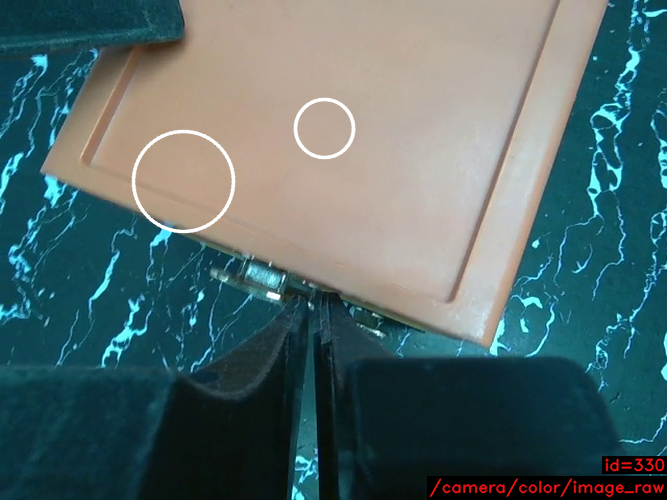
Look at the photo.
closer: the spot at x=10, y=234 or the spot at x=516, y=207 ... the spot at x=516, y=207
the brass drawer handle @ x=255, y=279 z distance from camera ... 16 cm
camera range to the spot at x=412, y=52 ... 14 cm
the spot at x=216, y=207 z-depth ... 13 cm
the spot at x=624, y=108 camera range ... 34 cm
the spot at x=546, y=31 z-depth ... 13 cm
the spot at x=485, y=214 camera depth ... 12 cm
